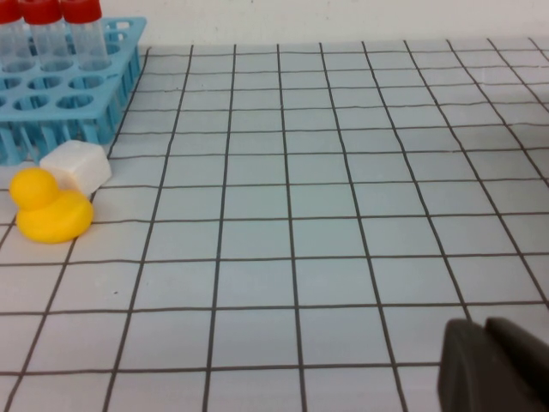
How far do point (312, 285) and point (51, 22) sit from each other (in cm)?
27.7

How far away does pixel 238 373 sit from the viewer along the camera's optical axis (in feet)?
0.859

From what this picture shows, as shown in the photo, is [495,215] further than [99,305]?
Yes

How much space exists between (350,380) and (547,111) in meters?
0.342

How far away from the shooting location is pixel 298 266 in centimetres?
31.8

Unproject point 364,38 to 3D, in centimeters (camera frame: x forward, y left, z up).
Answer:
(58.1, -10.9, 19.5)

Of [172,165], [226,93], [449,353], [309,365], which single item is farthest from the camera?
[226,93]

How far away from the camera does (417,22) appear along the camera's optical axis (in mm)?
574

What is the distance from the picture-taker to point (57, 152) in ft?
1.179

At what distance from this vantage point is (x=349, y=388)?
257mm

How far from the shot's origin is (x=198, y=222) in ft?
1.139

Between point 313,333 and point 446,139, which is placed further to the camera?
point 446,139

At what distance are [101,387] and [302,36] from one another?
44.2cm

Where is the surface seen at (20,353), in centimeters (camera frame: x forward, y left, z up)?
(26.9, 12.7, -7.2)

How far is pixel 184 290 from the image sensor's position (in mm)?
302

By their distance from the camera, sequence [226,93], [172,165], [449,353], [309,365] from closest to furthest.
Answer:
[449,353], [309,365], [172,165], [226,93]

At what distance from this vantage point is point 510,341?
0.099 m

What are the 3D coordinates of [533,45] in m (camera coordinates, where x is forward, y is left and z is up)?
(0.576, -0.293, 0.185)

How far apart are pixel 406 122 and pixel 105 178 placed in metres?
0.254

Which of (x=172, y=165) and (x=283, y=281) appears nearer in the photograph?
(x=283, y=281)

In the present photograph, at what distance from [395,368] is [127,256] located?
0.560 feet

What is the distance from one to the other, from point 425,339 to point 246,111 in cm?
26.5

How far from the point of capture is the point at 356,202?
0.366 metres
